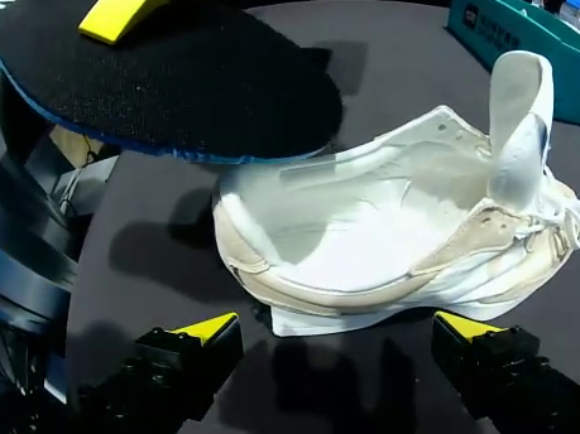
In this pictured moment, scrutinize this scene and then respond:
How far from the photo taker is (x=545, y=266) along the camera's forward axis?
4.77 inches

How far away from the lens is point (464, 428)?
115 millimetres

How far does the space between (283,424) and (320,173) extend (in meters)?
0.172

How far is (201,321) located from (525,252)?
0.789 ft

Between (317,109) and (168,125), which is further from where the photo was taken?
(317,109)

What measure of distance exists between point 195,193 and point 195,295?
0.355ft

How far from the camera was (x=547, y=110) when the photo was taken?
0.053 meters

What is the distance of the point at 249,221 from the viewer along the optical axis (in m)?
0.104

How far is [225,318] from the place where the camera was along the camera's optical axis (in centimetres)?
10.5

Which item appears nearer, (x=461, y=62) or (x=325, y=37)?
(x=461, y=62)

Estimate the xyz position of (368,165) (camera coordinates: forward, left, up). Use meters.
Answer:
(0.144, -0.043, 0.029)

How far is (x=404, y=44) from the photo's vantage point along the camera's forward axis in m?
0.392

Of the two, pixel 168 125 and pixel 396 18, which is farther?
pixel 396 18

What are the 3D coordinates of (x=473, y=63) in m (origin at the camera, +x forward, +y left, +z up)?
(0.343, -0.317, 0.288)

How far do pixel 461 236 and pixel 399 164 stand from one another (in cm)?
6.5

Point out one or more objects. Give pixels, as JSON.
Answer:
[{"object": "shoe", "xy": [394, 235]}]

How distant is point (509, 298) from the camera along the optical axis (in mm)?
131

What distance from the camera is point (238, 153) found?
0.083 m
